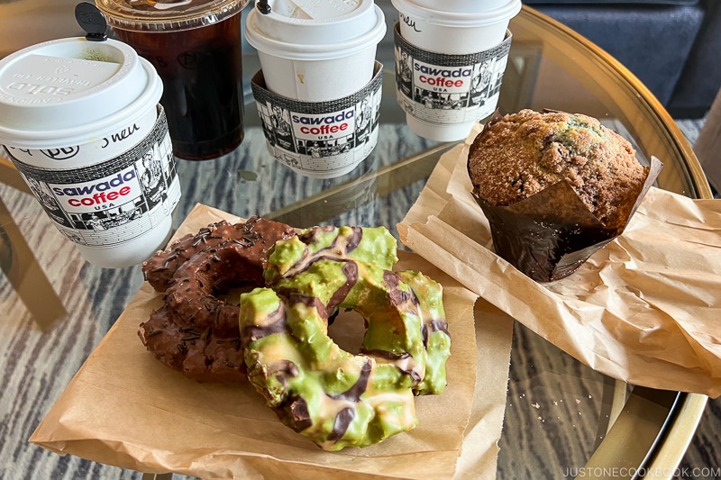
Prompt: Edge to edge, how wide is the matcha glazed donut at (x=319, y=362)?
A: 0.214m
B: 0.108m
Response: B

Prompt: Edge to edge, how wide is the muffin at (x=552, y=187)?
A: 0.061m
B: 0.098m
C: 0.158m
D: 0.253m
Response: B

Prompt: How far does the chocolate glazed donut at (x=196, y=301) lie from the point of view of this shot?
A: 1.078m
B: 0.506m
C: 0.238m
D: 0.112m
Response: B

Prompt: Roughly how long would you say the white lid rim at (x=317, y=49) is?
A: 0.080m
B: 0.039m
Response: A

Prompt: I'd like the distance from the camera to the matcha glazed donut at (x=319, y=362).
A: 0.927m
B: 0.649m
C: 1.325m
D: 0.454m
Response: D

